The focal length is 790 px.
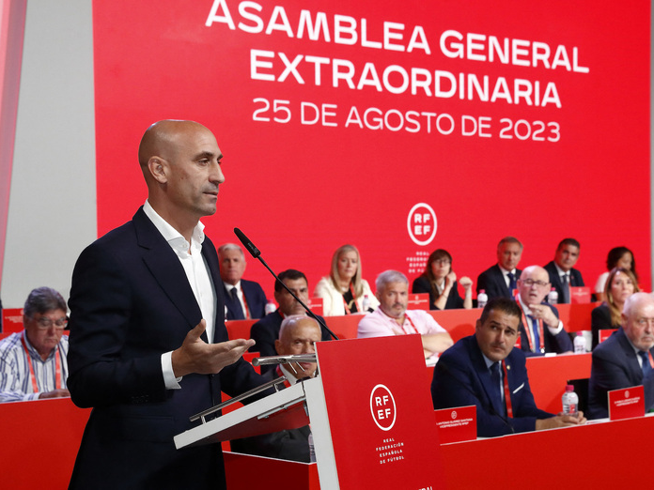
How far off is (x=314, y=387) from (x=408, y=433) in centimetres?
28

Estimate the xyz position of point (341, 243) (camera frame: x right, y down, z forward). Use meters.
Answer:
(0.14, -0.01, 7.73)

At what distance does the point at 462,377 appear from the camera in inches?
138

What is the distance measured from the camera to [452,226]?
8.35m

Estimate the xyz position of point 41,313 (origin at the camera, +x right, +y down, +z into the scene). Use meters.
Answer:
(-1.49, 0.36, 4.13)

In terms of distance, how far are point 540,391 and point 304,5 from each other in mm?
4659

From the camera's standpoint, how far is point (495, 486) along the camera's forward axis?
2378 millimetres

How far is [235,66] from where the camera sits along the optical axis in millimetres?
7150

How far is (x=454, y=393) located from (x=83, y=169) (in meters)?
4.21

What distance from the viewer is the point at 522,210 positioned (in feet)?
28.7

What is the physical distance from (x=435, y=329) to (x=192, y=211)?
401 cm

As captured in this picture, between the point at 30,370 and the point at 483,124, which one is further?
the point at 483,124

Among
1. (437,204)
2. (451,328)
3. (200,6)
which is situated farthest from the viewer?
(437,204)

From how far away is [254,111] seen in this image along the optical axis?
725cm

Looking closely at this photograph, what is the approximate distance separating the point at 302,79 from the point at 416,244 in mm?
2061

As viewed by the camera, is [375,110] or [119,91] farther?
[375,110]

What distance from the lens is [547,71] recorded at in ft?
29.1

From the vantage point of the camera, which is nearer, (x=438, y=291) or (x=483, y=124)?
(x=438, y=291)

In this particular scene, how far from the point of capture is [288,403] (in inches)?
53.7

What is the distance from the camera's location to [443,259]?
7.16 metres

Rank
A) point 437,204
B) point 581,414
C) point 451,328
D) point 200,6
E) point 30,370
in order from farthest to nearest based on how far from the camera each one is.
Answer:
point 437,204 → point 200,6 → point 451,328 → point 30,370 → point 581,414

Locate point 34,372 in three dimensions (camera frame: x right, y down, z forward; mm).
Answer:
(-1542, 671, 4169)

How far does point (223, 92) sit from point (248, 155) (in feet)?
1.98
